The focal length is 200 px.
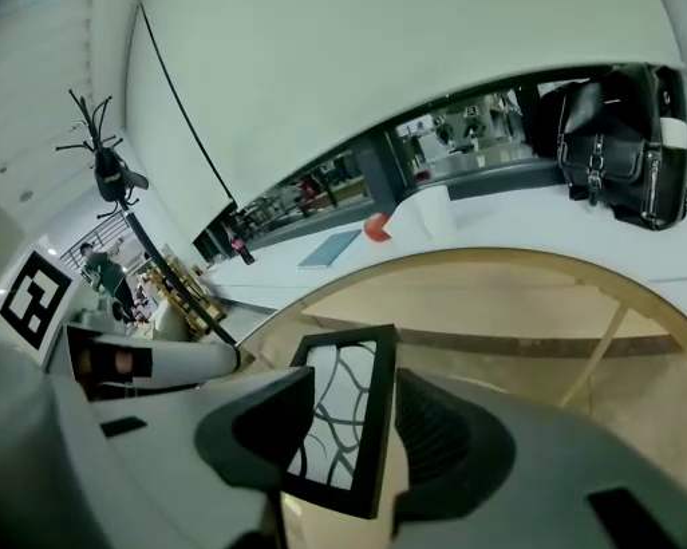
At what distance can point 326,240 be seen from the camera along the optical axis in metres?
0.778

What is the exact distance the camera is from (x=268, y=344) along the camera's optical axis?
32.5 centimetres

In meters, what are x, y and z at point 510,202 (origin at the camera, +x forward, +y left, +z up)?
(0.397, -0.419, 0.181)

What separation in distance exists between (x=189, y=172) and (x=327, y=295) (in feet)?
4.928

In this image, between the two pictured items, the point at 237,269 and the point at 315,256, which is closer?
the point at 315,256

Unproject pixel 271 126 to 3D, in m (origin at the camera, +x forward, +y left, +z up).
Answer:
(0.609, 0.265, 0.525)

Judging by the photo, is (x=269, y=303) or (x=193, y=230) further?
(x=193, y=230)

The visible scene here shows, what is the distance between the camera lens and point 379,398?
0.134m

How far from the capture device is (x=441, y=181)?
61.0 cm

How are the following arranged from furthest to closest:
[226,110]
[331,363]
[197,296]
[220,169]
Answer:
1. [197,296]
2. [220,169]
3. [226,110]
4. [331,363]

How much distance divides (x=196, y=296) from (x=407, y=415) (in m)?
2.700

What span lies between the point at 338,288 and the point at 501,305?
0.249 metres

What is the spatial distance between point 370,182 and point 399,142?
0.231 m

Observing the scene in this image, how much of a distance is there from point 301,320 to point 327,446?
9.06 inches

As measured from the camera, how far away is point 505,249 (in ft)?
0.676

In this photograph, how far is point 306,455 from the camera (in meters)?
0.119

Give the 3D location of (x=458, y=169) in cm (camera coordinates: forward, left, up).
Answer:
(72.5, -48.6, 45.1)

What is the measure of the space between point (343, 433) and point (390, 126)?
80.6 centimetres

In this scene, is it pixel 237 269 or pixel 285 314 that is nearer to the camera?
pixel 285 314

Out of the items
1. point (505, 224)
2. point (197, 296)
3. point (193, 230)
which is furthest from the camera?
point (197, 296)

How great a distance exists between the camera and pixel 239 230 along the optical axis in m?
1.834

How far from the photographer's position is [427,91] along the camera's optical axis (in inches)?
13.27

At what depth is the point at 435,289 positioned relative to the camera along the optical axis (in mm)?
265
